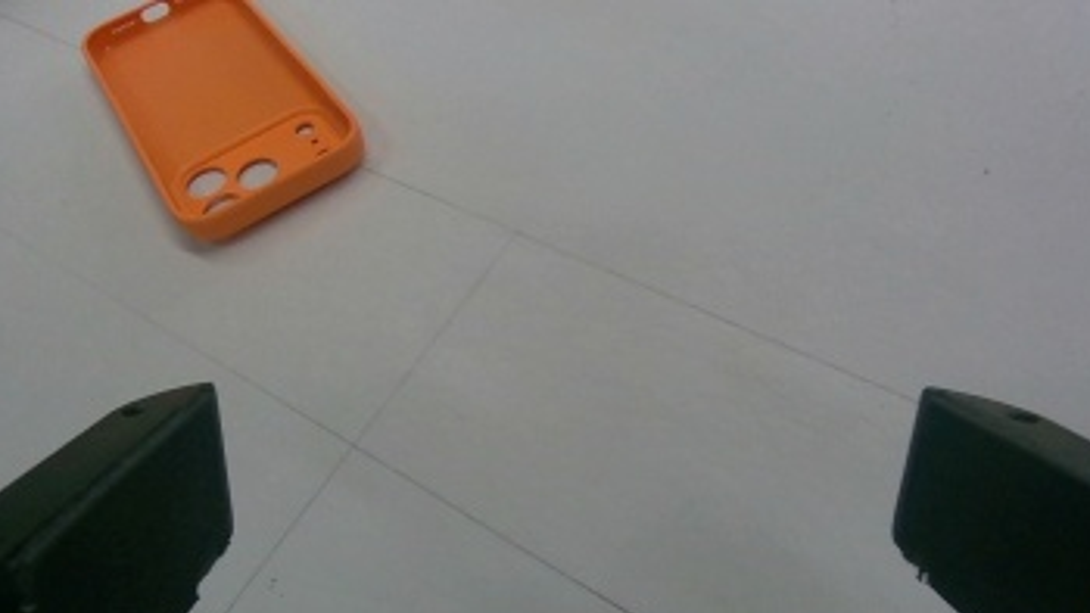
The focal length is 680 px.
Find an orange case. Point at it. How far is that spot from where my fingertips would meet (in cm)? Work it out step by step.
Where the fingertips would meet: pixel (550, 412), depth: about 11.2 cm
Orange case: pixel (244, 132), depth: about 27.2 cm
Ahead = object depth - fingertip depth = 27.2 - 11.2 = 16.0 cm
Right of the fingertips: about -11.1 cm
Down from the fingertips: about -10.4 cm
Total distance = sqrt(ahead^2 + right^2 + down^2) = sqrt(16.0^2 + (-11.1)^2 + (-10.4)^2) = 22.1 cm
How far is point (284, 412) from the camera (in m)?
0.212
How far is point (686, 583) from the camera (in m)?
0.175
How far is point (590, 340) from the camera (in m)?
0.212
